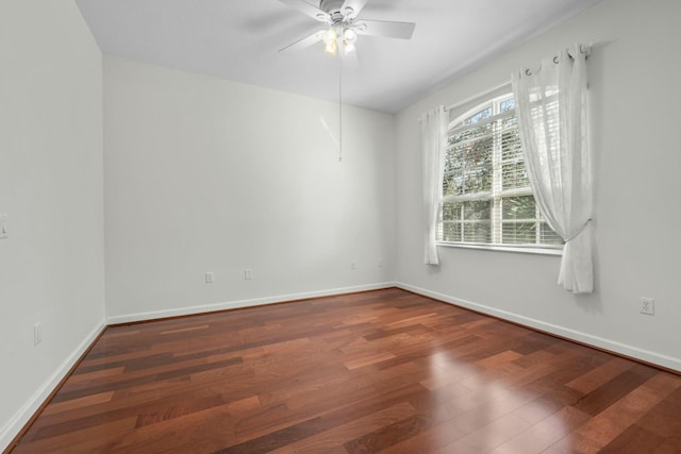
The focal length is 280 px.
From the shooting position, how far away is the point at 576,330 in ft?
8.09

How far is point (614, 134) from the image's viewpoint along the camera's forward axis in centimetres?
222

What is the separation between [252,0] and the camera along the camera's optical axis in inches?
88.7

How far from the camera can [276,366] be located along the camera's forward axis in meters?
2.09

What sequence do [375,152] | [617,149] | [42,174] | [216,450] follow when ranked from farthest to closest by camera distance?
[375,152]
[617,149]
[42,174]
[216,450]

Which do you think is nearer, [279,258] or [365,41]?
[365,41]

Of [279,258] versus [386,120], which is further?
[386,120]

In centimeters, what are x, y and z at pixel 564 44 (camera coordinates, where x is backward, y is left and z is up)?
(-250, -198, 162)

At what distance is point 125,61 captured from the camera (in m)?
3.00

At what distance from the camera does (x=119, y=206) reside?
9.73 ft

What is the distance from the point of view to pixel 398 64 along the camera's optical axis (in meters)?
3.20

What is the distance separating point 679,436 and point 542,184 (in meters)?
1.85

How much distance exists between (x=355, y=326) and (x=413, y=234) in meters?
1.99

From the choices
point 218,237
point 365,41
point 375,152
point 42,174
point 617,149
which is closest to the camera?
point 42,174

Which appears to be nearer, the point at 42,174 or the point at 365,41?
the point at 42,174

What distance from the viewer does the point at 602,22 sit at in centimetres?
228

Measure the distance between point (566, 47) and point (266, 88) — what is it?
126 inches

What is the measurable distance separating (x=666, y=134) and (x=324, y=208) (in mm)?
3340

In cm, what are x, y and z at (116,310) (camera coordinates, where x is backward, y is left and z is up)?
(-297, 235, -88)

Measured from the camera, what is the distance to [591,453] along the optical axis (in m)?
1.26

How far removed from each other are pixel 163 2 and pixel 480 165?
3402 mm

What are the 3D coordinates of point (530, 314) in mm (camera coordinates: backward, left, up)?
(-2807, -1882, -864)

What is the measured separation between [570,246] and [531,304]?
2.40ft
